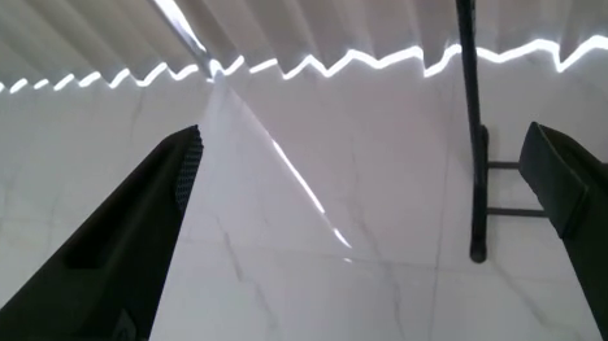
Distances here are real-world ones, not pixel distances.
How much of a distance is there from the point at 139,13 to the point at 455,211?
127.6cm

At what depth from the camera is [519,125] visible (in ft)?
3.810

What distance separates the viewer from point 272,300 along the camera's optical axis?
3.740 feet

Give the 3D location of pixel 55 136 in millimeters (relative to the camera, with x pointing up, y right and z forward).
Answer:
(145, -1049, 1816)

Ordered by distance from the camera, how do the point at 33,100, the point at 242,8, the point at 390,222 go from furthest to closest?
the point at 33,100 → the point at 242,8 → the point at 390,222

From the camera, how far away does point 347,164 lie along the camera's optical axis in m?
1.277

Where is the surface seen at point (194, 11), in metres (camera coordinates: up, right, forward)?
(0.555, -0.380, 1.450)

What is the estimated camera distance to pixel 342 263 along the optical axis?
1.127 m

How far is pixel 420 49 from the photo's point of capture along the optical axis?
1.335 meters

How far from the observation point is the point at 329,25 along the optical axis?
4.523ft

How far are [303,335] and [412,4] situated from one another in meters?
0.969

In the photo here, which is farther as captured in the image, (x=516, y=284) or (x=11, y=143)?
(x=11, y=143)

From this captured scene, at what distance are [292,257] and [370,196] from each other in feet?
0.908

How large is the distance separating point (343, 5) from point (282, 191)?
616mm

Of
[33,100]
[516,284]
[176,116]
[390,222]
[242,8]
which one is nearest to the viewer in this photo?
[516,284]

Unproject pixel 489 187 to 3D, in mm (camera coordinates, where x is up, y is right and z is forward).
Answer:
(-46, 497, 1108)

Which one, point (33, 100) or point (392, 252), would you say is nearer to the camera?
point (392, 252)

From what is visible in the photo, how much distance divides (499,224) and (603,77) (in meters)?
0.554

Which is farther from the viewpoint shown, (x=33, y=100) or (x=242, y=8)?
(x=33, y=100)

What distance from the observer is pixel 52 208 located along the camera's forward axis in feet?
5.291

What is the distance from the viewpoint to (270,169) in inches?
53.63

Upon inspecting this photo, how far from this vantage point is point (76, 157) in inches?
67.28

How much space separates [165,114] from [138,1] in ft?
1.385
